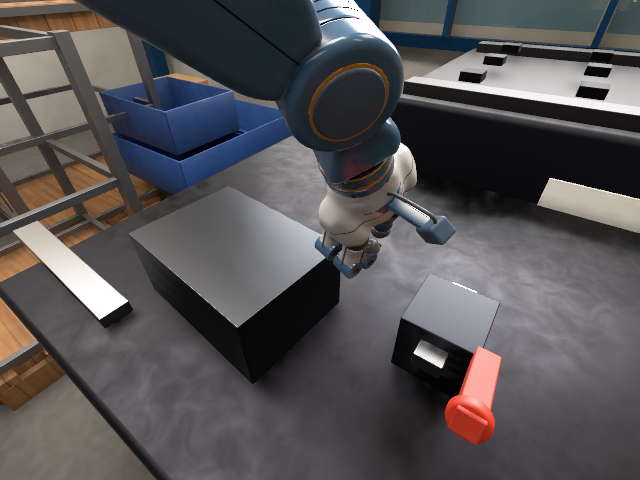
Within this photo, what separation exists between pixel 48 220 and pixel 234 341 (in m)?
2.35

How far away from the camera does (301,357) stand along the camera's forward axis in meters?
0.61

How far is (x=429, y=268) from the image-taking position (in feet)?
2.57

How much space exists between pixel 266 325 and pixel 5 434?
1529 millimetres

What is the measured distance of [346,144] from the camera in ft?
0.66

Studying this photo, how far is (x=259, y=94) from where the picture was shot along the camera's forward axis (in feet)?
0.52

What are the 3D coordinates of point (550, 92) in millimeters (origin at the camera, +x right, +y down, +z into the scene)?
(766, -490, 1096)

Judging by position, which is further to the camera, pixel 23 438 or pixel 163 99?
pixel 163 99

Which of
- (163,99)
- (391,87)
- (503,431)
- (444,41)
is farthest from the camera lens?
(163,99)

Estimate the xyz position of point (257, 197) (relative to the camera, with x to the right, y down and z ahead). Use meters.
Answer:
(-0.197, -0.134, 1.041)

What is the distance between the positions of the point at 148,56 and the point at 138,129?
8.720 ft

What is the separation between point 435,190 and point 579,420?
27.65 inches

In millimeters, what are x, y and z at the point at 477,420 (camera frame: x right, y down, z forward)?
(153, 175, 321)

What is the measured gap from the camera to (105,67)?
3862 mm

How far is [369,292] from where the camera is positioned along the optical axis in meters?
0.73

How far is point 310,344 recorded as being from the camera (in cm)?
62.7

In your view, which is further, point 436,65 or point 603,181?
point 436,65

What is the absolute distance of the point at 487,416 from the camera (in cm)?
32.1

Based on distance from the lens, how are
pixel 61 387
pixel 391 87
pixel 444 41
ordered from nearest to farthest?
pixel 391 87 → pixel 61 387 → pixel 444 41

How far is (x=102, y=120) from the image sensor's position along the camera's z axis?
1273 mm

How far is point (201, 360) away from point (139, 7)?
0.59m

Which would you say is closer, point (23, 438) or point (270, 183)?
point (270, 183)

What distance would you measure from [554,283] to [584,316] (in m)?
0.09
